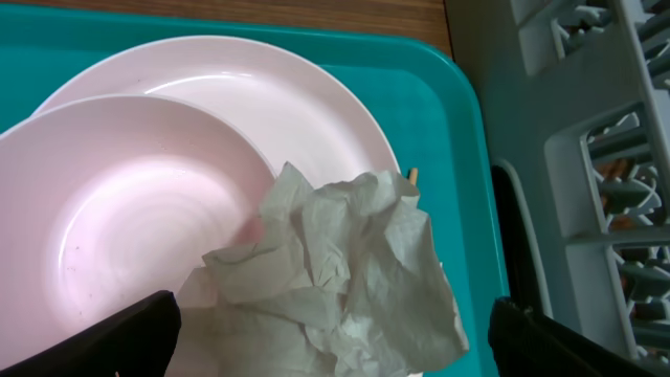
> In the wrist camera image, does the plate located at (266,90) need to be moved right or left to be at the teal tray located at (405,80)?
Right.
> Can you tell me whether the gripper should move up or down in the image to get away from the plate located at (266,90)?
Down.
